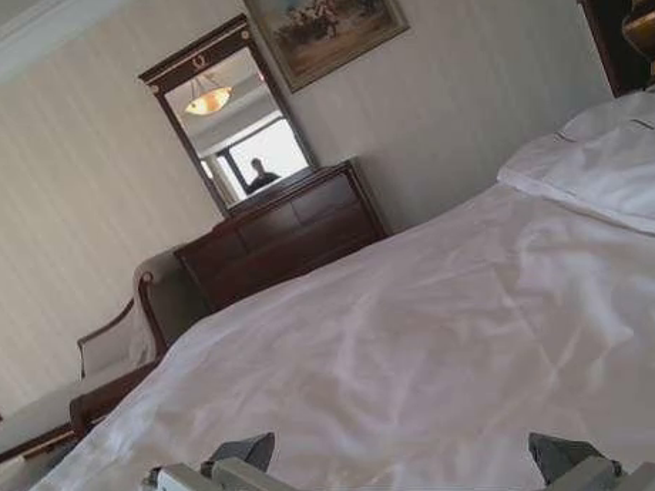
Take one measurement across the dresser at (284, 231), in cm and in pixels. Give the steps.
Real size ~ 115.4 cm
Edges: (189, 273), (368, 195)
Size in pixels = sqrt((368 - 189)**2 + (273 - 195)**2) = 195 px
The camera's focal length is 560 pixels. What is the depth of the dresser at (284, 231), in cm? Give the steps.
Depth = focal length * real size / size in pixels = 560 * 115.4 / 195 = 331.4 cm
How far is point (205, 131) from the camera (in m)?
3.464
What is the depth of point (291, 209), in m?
3.160
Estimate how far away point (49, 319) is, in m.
3.923
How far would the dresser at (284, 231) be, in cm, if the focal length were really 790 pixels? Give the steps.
Depth = focal length * real size / size in pixels = 790 * 115.4 / 195 = 467.5 cm
